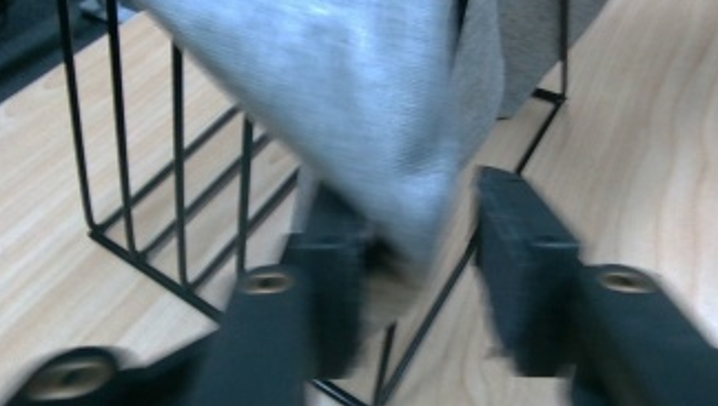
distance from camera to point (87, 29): 158.7 cm.
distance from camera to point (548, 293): 7.3 cm.
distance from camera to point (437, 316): 19.0 cm.
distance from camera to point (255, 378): 6.1 cm.
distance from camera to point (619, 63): 27.3 cm.
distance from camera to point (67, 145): 27.9 cm.
